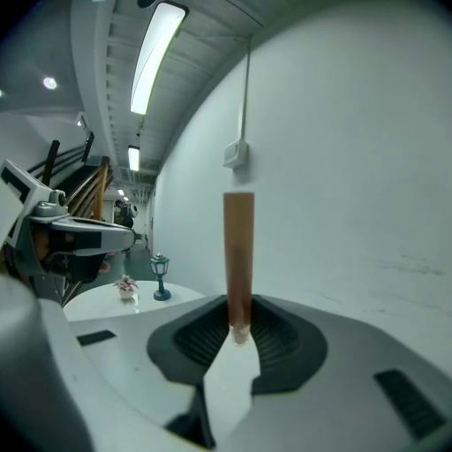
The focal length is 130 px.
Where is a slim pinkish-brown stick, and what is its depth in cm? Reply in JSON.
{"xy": [239, 266], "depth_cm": 7.7}
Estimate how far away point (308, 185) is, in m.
0.29
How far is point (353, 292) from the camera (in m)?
0.20
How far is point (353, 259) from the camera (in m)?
0.21
